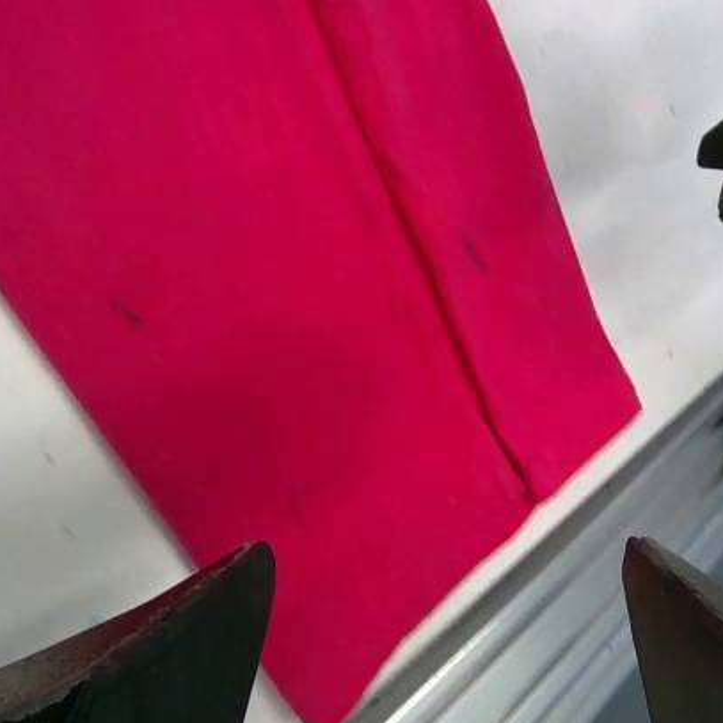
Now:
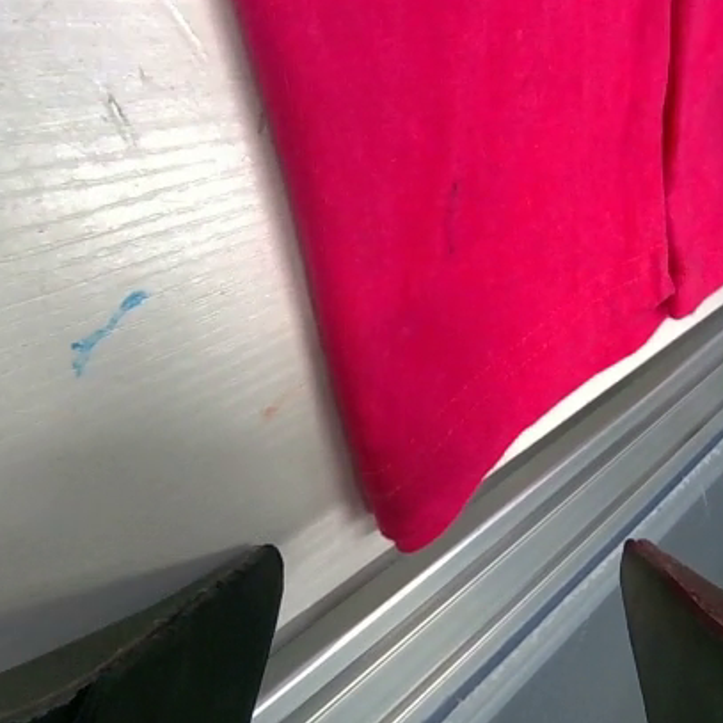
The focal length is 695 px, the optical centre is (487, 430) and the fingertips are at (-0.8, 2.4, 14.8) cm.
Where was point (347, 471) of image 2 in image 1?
[270, 684]
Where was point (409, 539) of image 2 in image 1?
out of view
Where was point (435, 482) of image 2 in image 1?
[335, 681]
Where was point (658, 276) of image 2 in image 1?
[500, 484]
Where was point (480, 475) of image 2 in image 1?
[377, 668]
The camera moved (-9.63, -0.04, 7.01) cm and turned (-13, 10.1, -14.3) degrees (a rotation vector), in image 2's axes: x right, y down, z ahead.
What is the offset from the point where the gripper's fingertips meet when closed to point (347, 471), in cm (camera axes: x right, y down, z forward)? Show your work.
Match in image 1: (270, 684)
Lens distortion: small
Without the rotation = (270, 684) rotated by (13, -10.1, 14.3) degrees = (101, 453)
Shift in x = 101 − 347 = -246 px
Pixels from centre = 101 − 487 = -386 px
Depth = (focal length × move right − pixels from centre × move ahead) / shift = (695 × (-9.63) − (-386) × 7.01) / (-246) = (-6692.85 − (-2705.86)) / (-246) = -3986.99 / (-246) = 16.2 cm
Right of the camera = (x − centre x) × depth / focal length = (347 − 487) × 16.2 / 695 = -3.3 cm
Down from the camera = (y − centre y) × depth / focal length = (471 − 430) × 16.2 / 695 = 1.0 cm
Offset = (right, down, depth) − fingertips = (-3.3, 1.0, 16.2) − (-0.8, 2.4, 14.8) = (-2.5, -1.4, 1.4) cm
If I closed now, would that point be between the fingertips? no
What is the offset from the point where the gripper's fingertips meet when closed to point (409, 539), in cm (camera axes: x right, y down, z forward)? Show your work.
Match in image 1: out of view, so can't triangulate
Depth ≈ 16.8 cm
Right of the camera = (x − centre x) × depth / focal length = (409 − 487) × 16.8 / 695 = -1.9 cm
Down from the camera = (y − centre y) × depth / focal length = (539 − 430) × 16.8 / 695 = 2.6 cm
Offset = (right, down, depth) − fingertips = (-1.9, 2.6, 16.8) − (-0.8, 2.4, 14.8) = (-1.1, 0.2, 2.0) cm
If I closed now, would that point be between the fingertips? maybe
